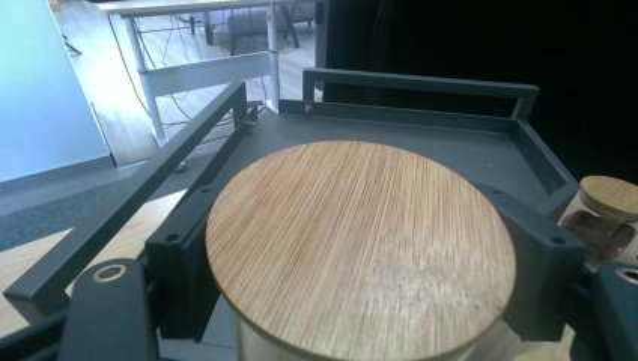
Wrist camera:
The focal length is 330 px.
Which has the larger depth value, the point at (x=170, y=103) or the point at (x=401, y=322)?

the point at (x=170, y=103)

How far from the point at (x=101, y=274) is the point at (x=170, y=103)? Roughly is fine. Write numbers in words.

two hundred forty-eight centimetres

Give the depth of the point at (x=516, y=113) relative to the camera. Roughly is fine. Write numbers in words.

thirty-four centimetres

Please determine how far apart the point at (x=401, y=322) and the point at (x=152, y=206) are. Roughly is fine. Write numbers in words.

forty-three centimetres

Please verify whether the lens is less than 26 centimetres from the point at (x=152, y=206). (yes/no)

no

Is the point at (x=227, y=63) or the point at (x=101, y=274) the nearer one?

the point at (x=101, y=274)

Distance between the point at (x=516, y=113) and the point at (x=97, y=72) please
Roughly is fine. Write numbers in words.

three hundred thirty-six centimetres

